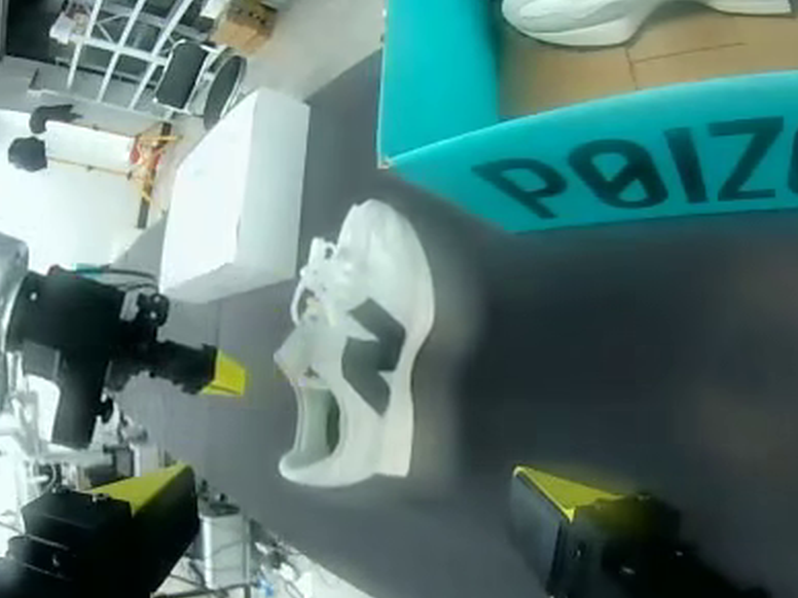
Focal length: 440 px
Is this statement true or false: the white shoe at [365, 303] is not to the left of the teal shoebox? False.
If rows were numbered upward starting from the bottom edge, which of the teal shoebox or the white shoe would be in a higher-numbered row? The teal shoebox.
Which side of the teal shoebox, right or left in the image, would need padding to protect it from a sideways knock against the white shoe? Left.
